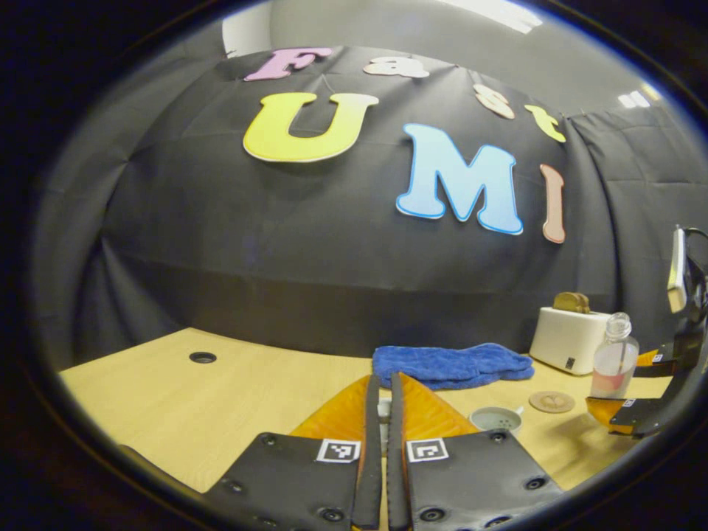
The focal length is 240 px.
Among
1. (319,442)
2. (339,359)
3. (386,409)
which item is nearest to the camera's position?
(319,442)

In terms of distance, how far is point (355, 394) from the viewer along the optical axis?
0.356ft

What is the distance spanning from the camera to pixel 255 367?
1.232ft

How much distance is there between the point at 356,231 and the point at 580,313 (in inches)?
23.07

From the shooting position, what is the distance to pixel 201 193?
0.49 meters

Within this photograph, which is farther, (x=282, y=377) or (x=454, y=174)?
(x=454, y=174)

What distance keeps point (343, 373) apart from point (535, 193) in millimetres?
796

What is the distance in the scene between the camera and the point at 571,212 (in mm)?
559

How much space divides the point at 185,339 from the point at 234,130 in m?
0.63

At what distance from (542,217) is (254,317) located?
2.875ft

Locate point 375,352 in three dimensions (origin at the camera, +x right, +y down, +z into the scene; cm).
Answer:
(4.5, 22.2, 49.3)

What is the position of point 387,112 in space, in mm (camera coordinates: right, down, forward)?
(82, -514, 552)

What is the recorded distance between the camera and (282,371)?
1.263 ft

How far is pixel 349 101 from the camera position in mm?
539

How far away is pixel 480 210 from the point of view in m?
0.54

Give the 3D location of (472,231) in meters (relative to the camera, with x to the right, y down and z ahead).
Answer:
(0.294, -0.098, 0.532)

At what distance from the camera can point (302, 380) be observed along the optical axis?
35.8 centimetres

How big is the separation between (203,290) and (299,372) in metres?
0.33

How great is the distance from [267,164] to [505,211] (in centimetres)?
64.4

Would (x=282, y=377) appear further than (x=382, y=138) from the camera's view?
No

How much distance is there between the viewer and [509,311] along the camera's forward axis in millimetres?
530

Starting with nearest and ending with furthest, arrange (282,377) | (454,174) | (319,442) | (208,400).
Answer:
(319,442) → (208,400) → (282,377) → (454,174)

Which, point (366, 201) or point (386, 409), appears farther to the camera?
point (366, 201)
